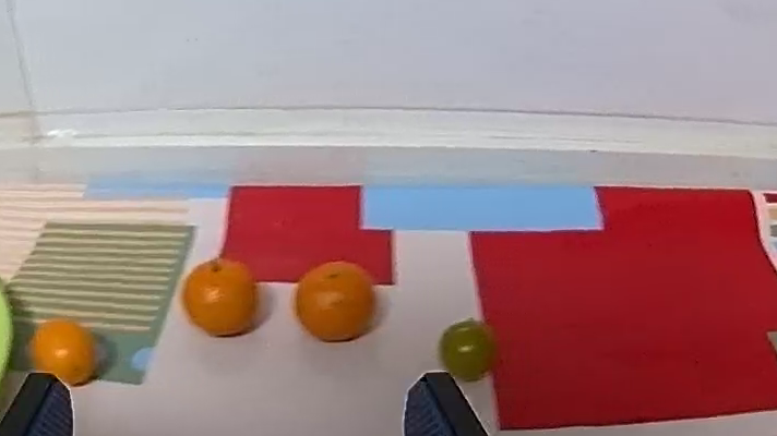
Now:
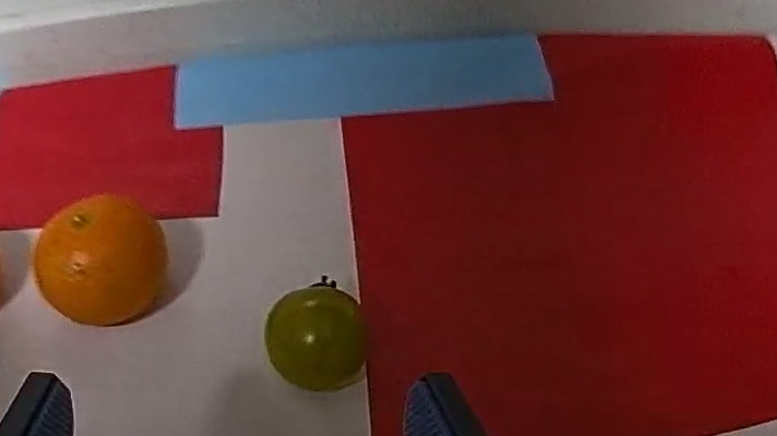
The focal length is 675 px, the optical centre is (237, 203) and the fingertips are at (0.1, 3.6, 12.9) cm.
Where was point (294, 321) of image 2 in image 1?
[456, 339]
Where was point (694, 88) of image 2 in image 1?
[695, 225]
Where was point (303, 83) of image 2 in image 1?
[446, 207]
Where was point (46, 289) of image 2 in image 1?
[302, 314]
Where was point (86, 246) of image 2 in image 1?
[338, 289]
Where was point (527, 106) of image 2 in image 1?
[585, 232]
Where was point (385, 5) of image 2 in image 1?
[499, 161]
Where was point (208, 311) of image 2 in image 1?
[396, 339]
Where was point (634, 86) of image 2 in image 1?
[655, 223]
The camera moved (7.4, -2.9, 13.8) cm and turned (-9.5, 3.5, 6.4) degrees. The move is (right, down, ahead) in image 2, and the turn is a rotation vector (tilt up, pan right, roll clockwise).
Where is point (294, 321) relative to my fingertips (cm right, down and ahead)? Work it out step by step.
Same point in image 1: (456, 339)
Lens distortion: too large to triangulate
Depth ~ 17.4 cm
Right of the camera = (x - centre x) * depth / focal length = (294 - 237) * 17.4 / 675 = 1.5 cm
Down from the camera = (y - centre y) * depth / focal length = (321 - 203) * 17.4 / 675 = 3.0 cm
From the fingertips = (right, down, depth) - fingertips = (1.5, 3.0, 17.4) - (0.1, 3.6, 12.9) = (1.4, -0.6, 4.5) cm
Is that point where the fingertips would close? no
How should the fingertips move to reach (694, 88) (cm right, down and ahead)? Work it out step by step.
Same point in image 1: (695, 225)
Lens distortion: too large to triangulate
Depth ~ 23.8 cm
Right of the camera ~ 19.6 cm
Down from the camera ~ -4.9 cm
From the fingertips = (right, down, depth) - fingertips = (19.6, -4.9, 23.8) - (0.1, 3.6, 12.9) = (19.5, -8.5, 10.9) cm
Is that point where the fingertips would close? no
